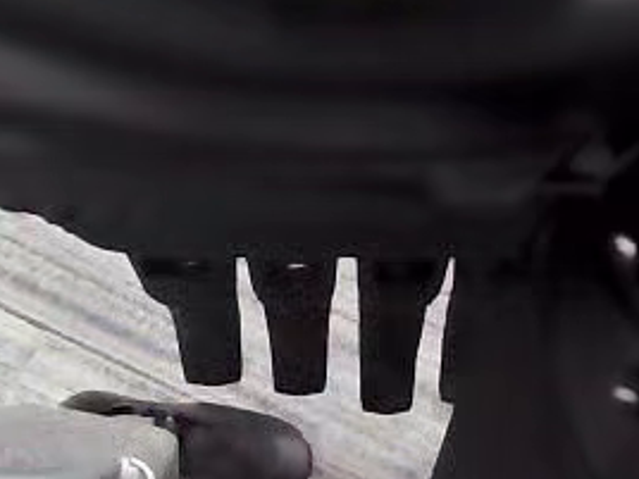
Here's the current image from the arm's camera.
Query: Checking: how far is the spot at (261, 251) from the spot at (265, 213)? Report lengths in centimetres.
Result: 1.0 centimetres
Query: Give me the depth of the spot at (265, 213).
[A] 5.1 centimetres [B] 7.1 centimetres
Result: [B]
Query: Range to the spot at (182, 165)?
[A] 4.6 centimetres [B] 6.5 centimetres
Result: [B]
Query: Depth of the spot at (17, 60) from the viewer?
[A] 5.9 centimetres [B] 2.9 centimetres [C] 25.1 centimetres [D] 12.2 centimetres
Result: [A]
Query: The spot at (249, 70) nearer to the lens than the spot at (261, 251)?
[A] Yes [B] No
Result: [A]
Query: From the spot at (87, 156), how far is the spot at (17, 60)?
[A] 0.9 centimetres [B] 1.9 centimetres
Result: [A]
Query: Distance of the spot at (87, 156) from camera < 10 centimetres?
[A] No [B] Yes
Result: [B]
